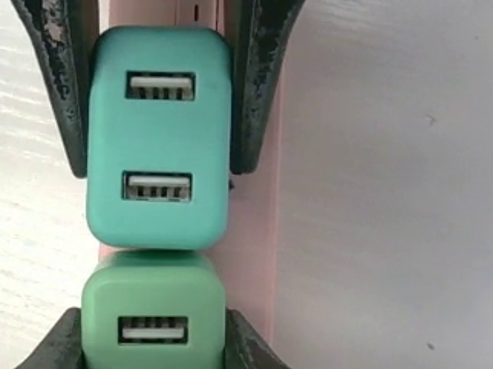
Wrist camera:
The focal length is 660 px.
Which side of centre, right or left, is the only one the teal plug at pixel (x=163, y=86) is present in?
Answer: Left
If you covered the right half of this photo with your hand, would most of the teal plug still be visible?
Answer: Yes
